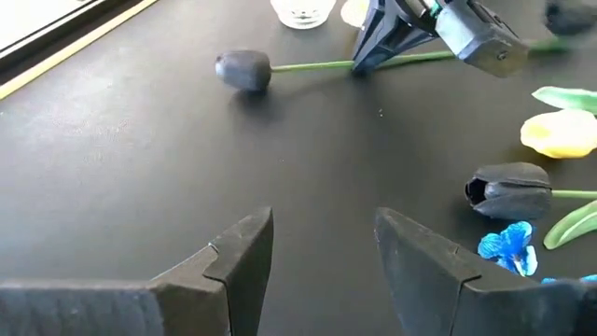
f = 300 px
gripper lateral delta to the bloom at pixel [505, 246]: right: 10.3 cm
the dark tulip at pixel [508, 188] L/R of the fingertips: right
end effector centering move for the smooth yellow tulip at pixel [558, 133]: right: 15.3 cm and up: 1.3 cm
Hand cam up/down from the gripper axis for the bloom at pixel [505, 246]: down
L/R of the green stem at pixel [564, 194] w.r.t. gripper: right
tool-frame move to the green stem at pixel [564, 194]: right: 15.8 cm, down: 2.4 cm and forward: 7.8 cm
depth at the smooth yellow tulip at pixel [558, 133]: 19.0 cm
